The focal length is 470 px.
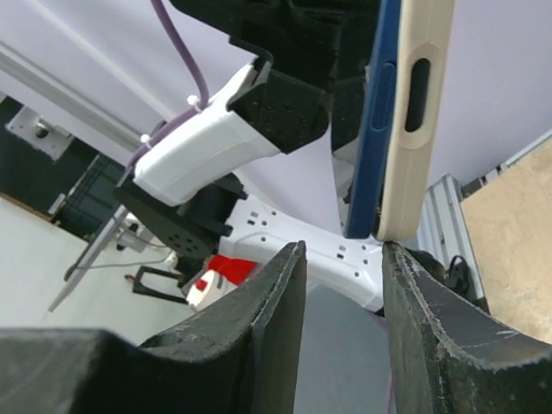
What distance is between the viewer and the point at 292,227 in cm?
51.9

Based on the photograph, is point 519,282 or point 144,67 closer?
point 519,282

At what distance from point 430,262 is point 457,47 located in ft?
1.054

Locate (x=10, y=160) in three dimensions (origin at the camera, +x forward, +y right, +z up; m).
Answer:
(1.122, -0.580, 0.104)

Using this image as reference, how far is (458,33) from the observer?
0.624m

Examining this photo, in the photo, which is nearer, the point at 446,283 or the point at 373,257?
the point at 373,257

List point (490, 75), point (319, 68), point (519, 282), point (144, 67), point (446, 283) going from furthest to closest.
point (144, 67) → point (490, 75) → point (446, 283) → point (519, 282) → point (319, 68)

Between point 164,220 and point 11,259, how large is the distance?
8.238 feet

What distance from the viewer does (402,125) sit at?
112mm

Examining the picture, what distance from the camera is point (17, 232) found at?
2.755 meters

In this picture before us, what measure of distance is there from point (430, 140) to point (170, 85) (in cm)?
77.3

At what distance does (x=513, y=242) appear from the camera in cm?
59.2

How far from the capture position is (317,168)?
81.0 cm

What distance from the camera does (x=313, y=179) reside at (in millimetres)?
829

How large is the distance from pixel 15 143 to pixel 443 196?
36.88 inches

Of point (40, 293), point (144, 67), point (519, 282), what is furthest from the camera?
point (40, 293)

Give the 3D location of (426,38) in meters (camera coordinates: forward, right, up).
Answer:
(0.099, 0.034, 0.038)

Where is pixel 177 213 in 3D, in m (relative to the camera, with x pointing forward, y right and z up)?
(0.489, -0.097, -0.006)

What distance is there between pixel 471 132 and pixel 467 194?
0.103m

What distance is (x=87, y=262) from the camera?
1.232 meters

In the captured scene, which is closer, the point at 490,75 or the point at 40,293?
the point at 490,75

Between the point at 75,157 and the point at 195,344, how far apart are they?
1.207 m

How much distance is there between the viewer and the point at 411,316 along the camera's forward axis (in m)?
0.086
